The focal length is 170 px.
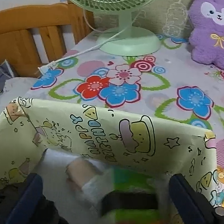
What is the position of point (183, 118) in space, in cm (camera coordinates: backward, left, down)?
(-26.4, -11.8, 0.9)

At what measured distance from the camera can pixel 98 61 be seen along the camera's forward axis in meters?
0.39

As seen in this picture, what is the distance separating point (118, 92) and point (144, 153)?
173mm

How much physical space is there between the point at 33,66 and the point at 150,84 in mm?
677

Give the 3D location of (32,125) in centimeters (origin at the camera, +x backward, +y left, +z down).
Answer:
(-18.4, 9.3, 1.4)

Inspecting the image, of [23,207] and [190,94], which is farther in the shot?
[190,94]

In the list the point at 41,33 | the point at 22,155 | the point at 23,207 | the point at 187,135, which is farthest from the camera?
the point at 41,33

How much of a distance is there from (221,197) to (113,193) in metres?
0.13

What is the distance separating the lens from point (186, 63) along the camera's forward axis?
378 mm

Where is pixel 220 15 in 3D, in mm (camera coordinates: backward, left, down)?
(-313, -269, -248)

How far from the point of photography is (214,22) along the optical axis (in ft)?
1.05

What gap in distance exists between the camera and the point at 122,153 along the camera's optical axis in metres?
0.17

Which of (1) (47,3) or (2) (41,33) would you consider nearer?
(1) (47,3)

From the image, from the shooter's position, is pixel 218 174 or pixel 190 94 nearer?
pixel 218 174

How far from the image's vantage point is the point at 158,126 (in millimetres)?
135

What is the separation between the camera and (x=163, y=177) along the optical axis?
7.11 inches

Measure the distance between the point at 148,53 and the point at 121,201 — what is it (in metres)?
0.37

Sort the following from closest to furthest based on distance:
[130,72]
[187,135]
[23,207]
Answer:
[23,207]
[187,135]
[130,72]

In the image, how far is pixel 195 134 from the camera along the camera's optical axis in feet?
0.42

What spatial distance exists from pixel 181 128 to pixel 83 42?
427mm

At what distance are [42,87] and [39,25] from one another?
1.346 ft

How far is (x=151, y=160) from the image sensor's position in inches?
6.48

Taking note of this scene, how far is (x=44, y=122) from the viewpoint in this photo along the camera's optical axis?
17.2cm
